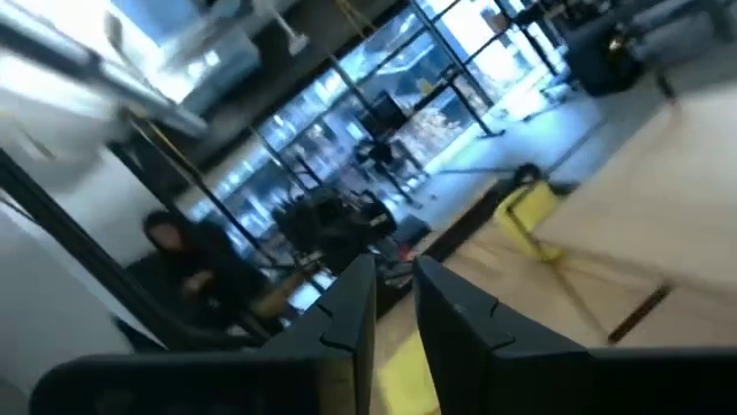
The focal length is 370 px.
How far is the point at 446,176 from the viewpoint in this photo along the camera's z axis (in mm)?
4622

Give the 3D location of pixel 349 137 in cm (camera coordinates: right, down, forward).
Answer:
(-21.1, -82.5, 450.5)

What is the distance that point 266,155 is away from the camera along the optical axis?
14.495 feet

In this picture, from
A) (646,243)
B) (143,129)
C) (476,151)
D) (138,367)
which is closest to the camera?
(138,367)

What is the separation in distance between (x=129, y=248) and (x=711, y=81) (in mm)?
4045

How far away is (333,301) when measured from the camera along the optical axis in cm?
7.4

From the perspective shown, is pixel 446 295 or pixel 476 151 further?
pixel 476 151

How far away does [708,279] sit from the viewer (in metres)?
0.194

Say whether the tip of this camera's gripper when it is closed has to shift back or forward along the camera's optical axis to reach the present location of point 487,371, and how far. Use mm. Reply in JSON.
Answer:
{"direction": "back", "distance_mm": 47}

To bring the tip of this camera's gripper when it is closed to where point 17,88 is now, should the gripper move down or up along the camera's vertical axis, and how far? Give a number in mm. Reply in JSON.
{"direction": "up", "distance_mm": 771}

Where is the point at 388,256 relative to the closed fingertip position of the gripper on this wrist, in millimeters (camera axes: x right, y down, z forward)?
(39, 96, 756)

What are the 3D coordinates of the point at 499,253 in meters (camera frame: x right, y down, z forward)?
(0.238, 0.084, 0.673)

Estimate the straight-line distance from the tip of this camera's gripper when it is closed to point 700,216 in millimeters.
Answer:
229

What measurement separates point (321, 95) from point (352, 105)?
38.4 centimetres

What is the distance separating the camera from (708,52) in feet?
8.913

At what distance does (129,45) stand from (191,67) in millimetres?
756

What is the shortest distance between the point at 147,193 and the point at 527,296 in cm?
307.9

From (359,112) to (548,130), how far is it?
2.075 metres

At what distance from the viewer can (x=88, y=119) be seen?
302.7cm

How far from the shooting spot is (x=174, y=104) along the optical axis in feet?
12.443

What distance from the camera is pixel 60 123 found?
2750 millimetres

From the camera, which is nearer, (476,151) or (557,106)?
(557,106)

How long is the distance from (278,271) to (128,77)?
2150mm

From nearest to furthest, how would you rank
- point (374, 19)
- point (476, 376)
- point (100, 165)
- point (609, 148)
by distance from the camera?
point (476, 376) < point (609, 148) < point (100, 165) < point (374, 19)

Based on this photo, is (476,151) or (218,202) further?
(476,151)

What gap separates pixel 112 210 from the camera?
8.990 ft

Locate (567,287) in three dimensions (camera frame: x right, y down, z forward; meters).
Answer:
(0.259, 0.105, 0.481)
